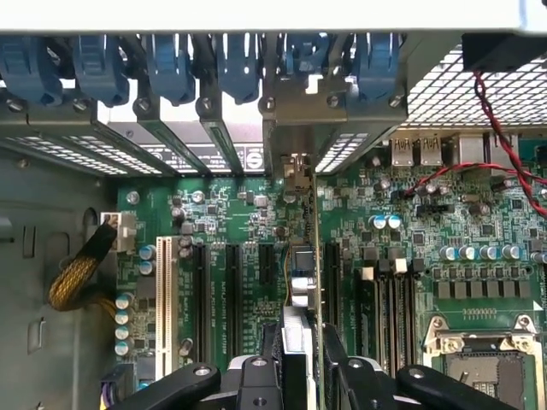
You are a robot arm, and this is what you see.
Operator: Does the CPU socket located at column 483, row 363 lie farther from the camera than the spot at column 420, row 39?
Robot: Yes
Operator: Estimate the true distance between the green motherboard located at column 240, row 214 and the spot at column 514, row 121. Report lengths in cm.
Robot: 16.4
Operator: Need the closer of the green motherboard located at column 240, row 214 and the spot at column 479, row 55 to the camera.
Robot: spot at column 479, row 55
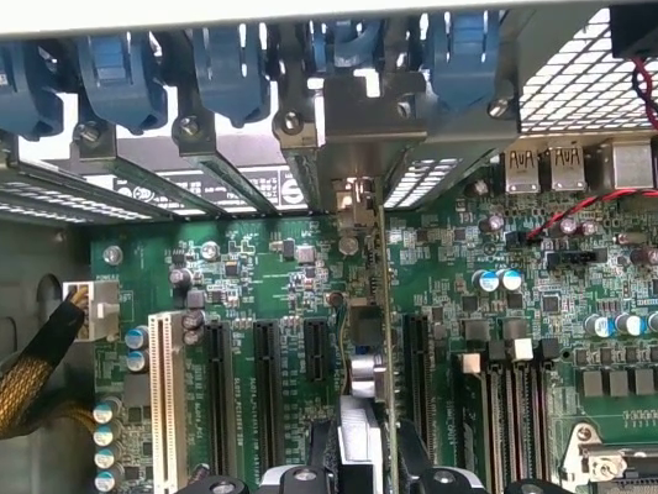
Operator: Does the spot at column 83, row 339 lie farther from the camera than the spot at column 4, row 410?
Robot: Yes
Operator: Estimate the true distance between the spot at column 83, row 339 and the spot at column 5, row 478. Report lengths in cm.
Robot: 5.1
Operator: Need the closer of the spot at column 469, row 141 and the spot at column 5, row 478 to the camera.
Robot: spot at column 469, row 141
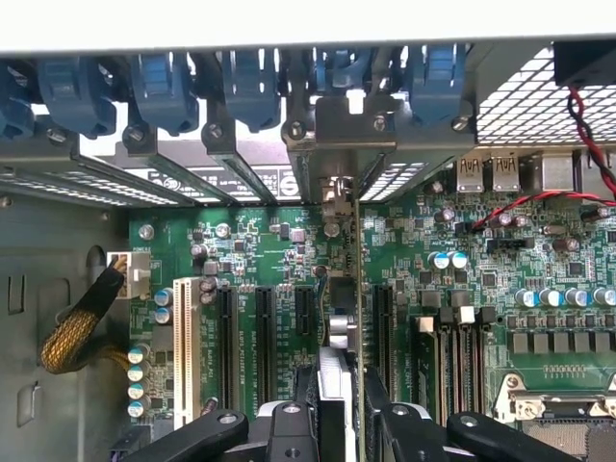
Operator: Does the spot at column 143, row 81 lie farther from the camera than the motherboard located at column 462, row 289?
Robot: No
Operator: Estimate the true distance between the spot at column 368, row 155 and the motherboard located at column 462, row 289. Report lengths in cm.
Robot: 12.8
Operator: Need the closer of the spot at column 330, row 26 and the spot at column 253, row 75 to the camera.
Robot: spot at column 330, row 26
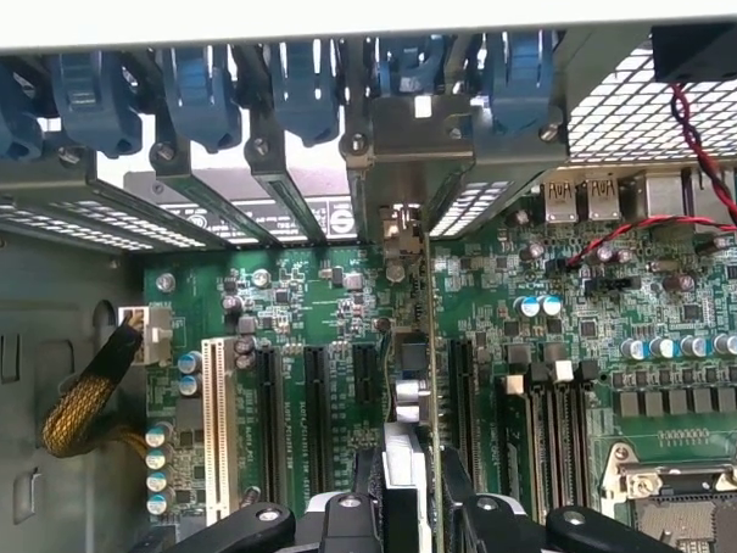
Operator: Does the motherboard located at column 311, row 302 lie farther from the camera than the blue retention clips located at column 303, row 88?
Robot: Yes
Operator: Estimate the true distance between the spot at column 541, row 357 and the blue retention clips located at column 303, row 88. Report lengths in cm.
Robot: 16.3
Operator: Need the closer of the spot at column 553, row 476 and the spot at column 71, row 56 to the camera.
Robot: spot at column 71, row 56
